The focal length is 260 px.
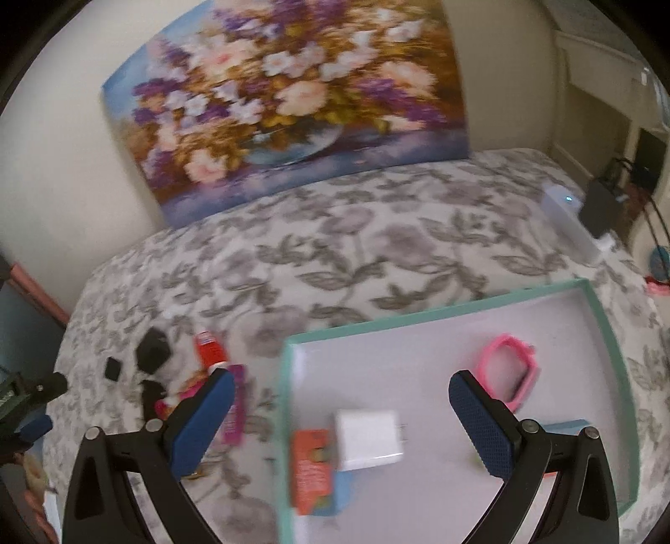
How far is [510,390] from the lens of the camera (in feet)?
0.533

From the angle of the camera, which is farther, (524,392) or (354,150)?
(354,150)

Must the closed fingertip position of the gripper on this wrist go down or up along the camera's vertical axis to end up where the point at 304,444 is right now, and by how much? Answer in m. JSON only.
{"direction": "down", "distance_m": 0.072}

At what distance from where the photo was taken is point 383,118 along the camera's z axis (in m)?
0.314

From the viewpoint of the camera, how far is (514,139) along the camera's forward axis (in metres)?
0.364

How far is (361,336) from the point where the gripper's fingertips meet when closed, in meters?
0.085

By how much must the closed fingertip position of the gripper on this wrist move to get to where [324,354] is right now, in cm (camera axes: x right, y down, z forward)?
(-1.4, 1.6, 9.3)

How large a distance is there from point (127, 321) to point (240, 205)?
299 millimetres

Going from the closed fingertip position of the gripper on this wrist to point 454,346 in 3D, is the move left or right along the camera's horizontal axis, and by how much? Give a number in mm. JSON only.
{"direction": "right", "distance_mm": 95}

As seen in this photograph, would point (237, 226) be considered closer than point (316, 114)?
No

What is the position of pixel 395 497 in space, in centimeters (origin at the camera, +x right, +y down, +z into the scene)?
(4.1, 14.9, 14.3)

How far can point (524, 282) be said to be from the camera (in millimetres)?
212

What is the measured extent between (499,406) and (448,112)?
1.317 feet

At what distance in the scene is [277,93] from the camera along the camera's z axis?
11.30 inches

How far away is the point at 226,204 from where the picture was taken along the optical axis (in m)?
0.425

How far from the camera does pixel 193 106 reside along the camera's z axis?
0.284 meters

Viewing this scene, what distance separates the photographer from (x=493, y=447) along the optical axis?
0.205 feet

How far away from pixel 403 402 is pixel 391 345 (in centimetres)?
5.0

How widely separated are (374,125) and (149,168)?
0.424 meters

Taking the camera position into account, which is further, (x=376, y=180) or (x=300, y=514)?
(x=376, y=180)

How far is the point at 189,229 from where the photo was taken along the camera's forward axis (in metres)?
0.439

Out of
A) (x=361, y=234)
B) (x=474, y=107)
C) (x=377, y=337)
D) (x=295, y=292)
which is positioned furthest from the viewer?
(x=474, y=107)

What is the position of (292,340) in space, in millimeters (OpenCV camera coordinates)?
(-39, 38, 212)

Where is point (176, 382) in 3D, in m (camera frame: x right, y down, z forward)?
(-0.192, 0.104, 0.248)

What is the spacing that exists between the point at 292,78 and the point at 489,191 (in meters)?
0.323

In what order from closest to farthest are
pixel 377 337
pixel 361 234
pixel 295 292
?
1. pixel 377 337
2. pixel 295 292
3. pixel 361 234

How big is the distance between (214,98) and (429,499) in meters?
0.545
